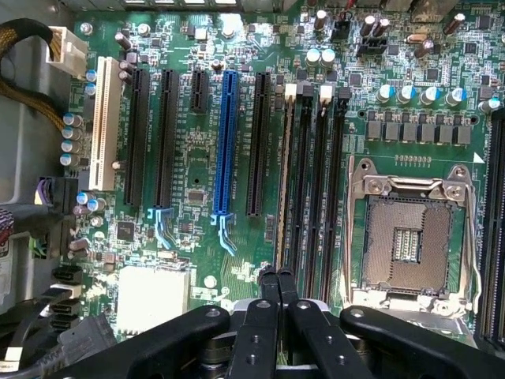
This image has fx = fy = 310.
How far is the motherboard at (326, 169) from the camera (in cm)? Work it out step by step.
True span ≈ 27.8 cm
Opposite edges: (66, 167), (492, 171)
Span in pixels = √((492 - 66)² + (171 - 167)²) = 426 px
Depth = focal length × true span / span in pixels = 310 × 27.8 / 426 = 20.2 cm
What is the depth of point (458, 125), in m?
0.19
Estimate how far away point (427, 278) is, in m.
0.19
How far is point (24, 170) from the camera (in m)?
0.20
